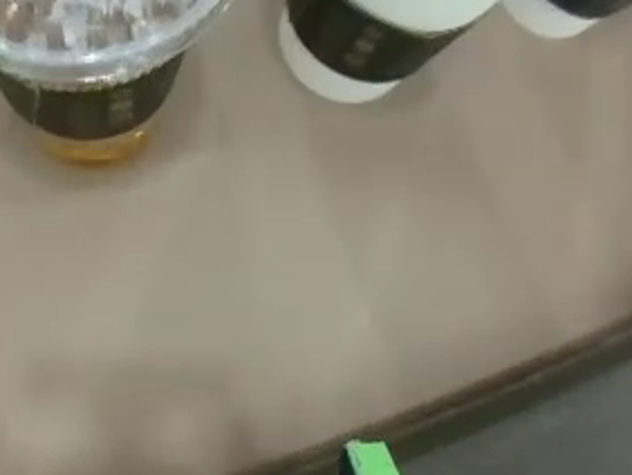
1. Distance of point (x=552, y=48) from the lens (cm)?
The depth is 39.0 cm.
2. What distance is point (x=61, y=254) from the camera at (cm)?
The depth is 31.3 cm.
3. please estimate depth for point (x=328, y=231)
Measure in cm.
About 34.2 cm.
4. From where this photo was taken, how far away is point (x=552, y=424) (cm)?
About 34.8 cm from the camera.
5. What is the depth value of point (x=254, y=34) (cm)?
Estimated at 35.2 cm.
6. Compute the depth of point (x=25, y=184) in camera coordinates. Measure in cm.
Looks like 31.5 cm.
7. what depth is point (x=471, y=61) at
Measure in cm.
Its depth is about 37.6 cm.
